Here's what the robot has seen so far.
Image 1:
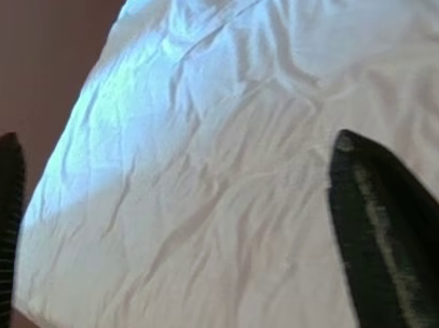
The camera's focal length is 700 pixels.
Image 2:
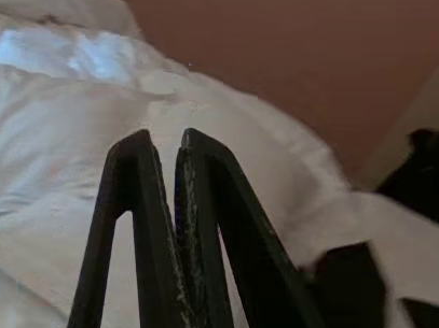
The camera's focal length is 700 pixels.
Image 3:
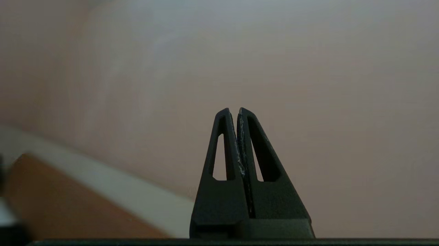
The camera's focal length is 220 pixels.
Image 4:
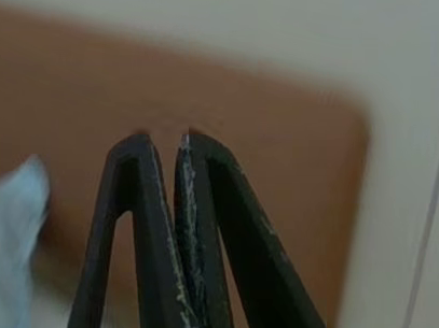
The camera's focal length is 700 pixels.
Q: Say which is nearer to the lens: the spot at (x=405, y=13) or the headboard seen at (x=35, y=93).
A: The spot at (x=405, y=13)
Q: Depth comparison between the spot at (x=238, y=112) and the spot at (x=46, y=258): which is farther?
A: The spot at (x=46, y=258)
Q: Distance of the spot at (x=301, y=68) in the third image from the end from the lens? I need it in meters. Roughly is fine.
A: Approx. 2.6 m
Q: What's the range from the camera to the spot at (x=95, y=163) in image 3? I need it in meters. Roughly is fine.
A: Approx. 1.1 m
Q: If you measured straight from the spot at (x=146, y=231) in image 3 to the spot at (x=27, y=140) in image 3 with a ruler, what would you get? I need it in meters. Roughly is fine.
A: Approx. 1.6 m
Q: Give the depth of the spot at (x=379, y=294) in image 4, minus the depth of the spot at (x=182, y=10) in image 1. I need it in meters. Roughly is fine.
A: -0.8 m
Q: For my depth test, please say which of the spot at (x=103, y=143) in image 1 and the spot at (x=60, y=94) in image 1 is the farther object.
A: The spot at (x=60, y=94) in image 1
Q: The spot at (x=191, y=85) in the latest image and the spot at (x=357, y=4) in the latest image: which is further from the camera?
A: The spot at (x=191, y=85) in the latest image
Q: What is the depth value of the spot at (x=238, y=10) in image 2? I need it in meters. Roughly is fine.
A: Approx. 2.6 m
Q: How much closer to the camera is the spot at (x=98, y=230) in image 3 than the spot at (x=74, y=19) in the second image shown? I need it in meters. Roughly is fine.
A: 1.1 m
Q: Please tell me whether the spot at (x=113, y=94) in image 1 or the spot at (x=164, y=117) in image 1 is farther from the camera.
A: The spot at (x=113, y=94) in image 1
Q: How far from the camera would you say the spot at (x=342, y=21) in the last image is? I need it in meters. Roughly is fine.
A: Approx. 0.6 m
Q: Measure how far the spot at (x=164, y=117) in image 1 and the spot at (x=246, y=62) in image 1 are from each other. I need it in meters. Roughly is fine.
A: Approx. 0.2 m
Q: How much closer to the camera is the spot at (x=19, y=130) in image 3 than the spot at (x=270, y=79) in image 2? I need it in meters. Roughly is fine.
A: 0.8 m
